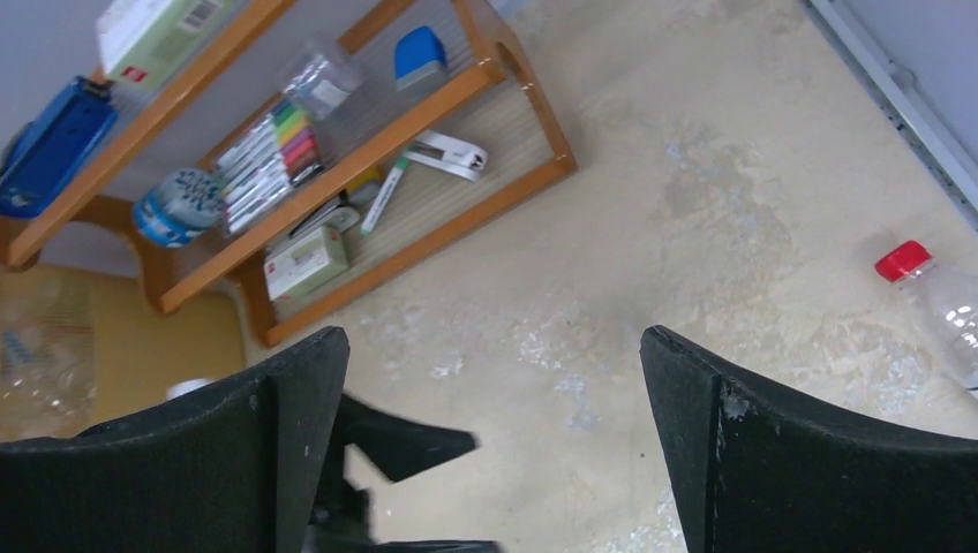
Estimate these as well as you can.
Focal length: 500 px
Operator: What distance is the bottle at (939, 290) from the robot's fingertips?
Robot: approximately 375 mm
